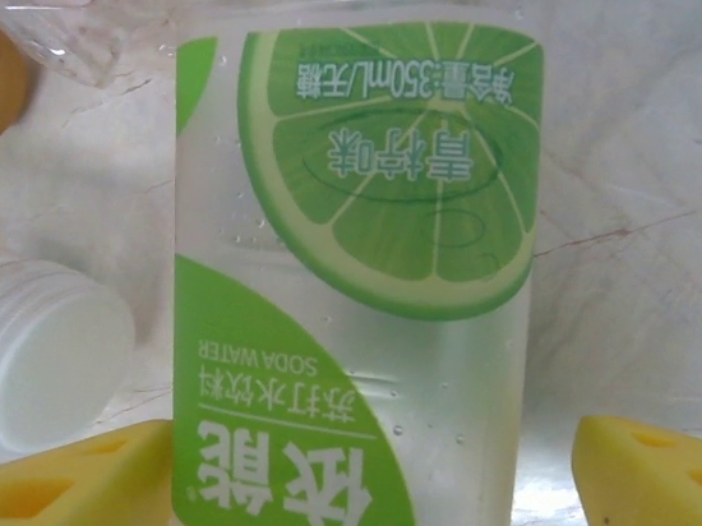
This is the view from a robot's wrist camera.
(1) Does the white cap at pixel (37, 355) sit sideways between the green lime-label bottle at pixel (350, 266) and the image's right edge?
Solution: no
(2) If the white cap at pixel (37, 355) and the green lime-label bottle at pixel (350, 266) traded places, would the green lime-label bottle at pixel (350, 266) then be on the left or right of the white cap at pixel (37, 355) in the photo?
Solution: left
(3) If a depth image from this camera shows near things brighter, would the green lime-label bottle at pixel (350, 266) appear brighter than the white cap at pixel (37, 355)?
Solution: yes
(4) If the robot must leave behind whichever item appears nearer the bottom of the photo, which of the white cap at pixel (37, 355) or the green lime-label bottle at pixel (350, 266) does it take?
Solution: the green lime-label bottle
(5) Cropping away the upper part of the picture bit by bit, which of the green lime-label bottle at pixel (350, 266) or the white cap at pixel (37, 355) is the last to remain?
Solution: the white cap
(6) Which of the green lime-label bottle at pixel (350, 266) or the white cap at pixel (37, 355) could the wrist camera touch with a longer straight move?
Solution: the white cap
